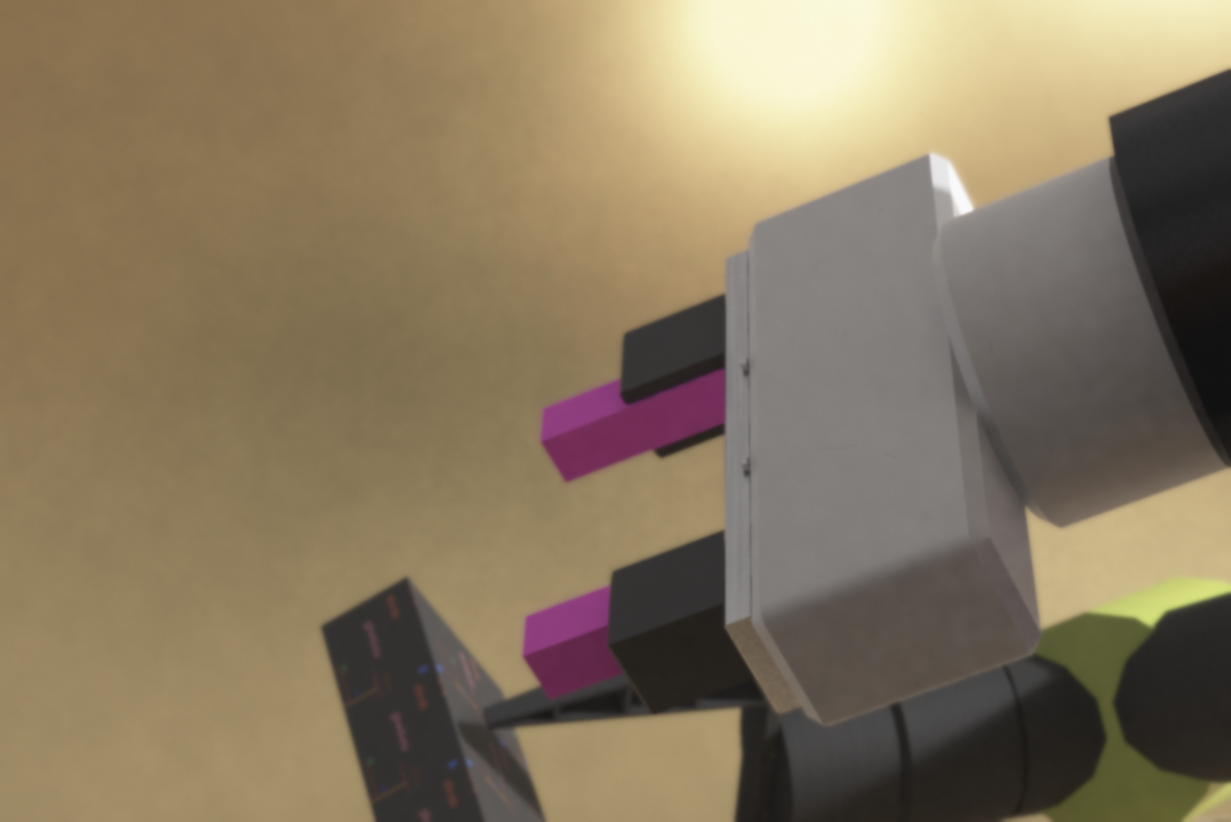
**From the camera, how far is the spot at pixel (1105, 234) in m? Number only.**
0.58

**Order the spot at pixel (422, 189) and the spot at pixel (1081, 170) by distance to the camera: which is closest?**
spot at pixel (1081, 170)

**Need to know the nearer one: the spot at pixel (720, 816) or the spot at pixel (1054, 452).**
spot at pixel (1054, 452)

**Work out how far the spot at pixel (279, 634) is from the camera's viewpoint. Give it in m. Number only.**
3.99

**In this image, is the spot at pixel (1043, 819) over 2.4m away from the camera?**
Yep

